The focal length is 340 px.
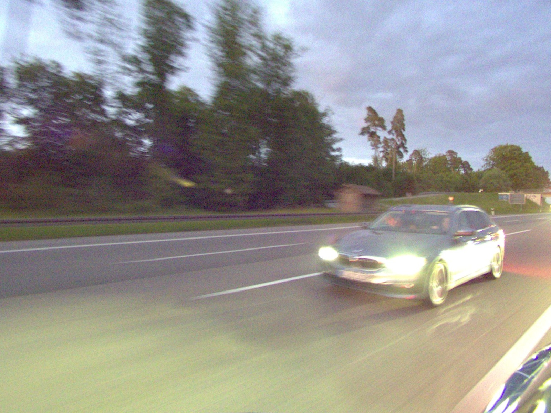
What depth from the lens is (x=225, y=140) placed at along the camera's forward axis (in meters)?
33.0

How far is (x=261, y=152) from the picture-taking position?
4146 centimetres

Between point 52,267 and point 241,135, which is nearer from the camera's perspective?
point 52,267

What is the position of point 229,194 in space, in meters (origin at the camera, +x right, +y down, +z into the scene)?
(-5.01, -1.27, 36.72)

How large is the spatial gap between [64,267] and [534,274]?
10.2m

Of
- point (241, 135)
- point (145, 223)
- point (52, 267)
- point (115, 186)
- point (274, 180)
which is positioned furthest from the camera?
point (274, 180)

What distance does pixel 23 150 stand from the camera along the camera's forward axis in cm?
5535

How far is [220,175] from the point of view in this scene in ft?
107

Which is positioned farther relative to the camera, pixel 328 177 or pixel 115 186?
pixel 328 177

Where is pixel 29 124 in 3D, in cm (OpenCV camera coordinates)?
(-4170, -1343, 5511)

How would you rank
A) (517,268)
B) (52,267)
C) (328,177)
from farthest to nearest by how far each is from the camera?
(328,177) → (517,268) → (52,267)

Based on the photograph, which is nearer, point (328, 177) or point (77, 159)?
point (328, 177)

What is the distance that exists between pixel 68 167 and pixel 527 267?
67.7 meters

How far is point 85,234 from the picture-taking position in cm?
1397

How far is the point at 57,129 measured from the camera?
6170 centimetres

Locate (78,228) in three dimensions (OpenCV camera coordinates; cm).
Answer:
(-923, 97, 1544)

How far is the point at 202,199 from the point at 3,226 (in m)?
31.7

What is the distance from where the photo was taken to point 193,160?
67638 millimetres

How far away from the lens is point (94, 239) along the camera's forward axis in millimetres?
12895

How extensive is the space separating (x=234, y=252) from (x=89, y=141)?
226 feet

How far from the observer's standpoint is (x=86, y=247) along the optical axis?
34.7ft

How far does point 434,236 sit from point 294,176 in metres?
36.4

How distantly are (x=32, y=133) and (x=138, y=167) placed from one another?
57.8ft
